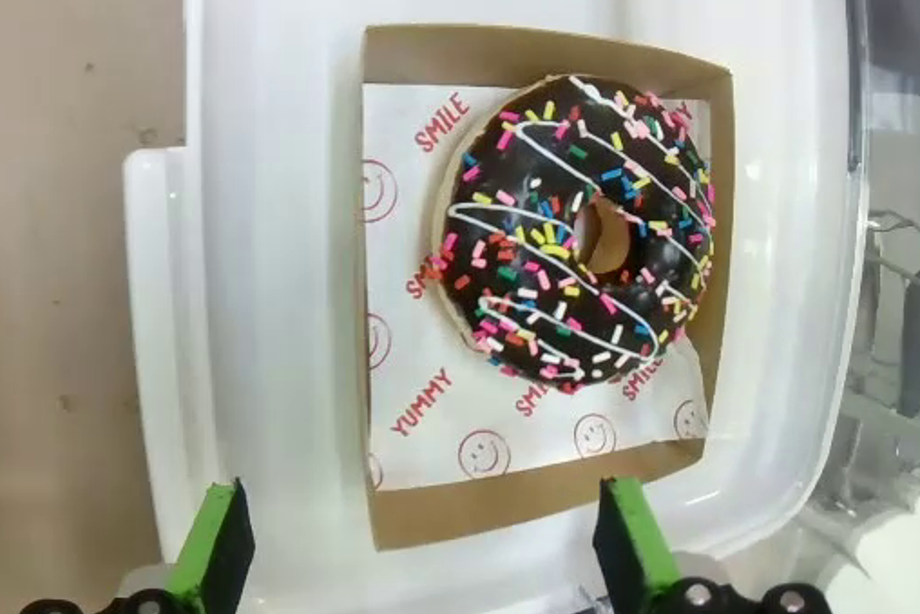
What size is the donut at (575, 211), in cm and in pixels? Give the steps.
Actual size ≈ 8.8 cm
Edge pixels: (530, 379), (618, 84)
Size in the image = √((618 - 530)² + (379 - 84)²) = 308 px
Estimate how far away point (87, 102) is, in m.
0.159
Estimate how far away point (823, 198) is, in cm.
25.6
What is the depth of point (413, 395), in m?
0.201
